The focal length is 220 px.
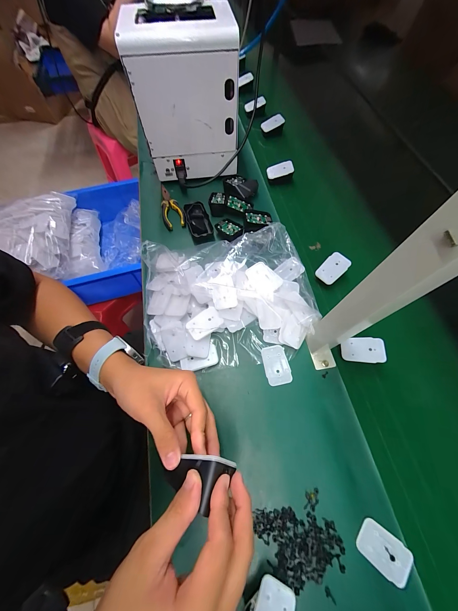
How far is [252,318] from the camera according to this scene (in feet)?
1.470

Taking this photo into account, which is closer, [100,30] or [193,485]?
[193,485]

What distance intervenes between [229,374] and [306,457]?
6.87 inches

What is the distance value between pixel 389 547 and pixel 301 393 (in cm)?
21.5

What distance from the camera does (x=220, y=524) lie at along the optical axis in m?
0.175

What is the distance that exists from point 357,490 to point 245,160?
802mm

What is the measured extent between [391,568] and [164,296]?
1.713ft

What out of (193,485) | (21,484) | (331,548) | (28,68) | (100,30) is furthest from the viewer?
(28,68)

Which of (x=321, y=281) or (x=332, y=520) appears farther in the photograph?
(x=321, y=281)

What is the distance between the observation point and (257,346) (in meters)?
0.427

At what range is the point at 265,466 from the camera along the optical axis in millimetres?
356

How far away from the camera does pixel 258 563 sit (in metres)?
0.304

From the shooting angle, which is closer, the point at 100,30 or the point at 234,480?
the point at 234,480

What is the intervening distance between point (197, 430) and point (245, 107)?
92.5cm

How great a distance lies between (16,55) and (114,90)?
854 mm

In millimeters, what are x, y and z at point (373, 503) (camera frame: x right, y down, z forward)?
(209, 286, 327)

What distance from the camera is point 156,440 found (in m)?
0.224

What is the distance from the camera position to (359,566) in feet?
0.991

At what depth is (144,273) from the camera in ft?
1.544

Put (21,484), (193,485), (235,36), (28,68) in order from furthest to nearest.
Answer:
1. (28,68)
2. (235,36)
3. (21,484)
4. (193,485)

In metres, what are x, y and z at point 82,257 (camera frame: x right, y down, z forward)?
(-0.464, -0.151, 0.712)

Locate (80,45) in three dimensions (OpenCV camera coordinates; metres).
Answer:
(-0.580, -1.016, 0.869)

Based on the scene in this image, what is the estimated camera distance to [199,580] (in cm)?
15.3
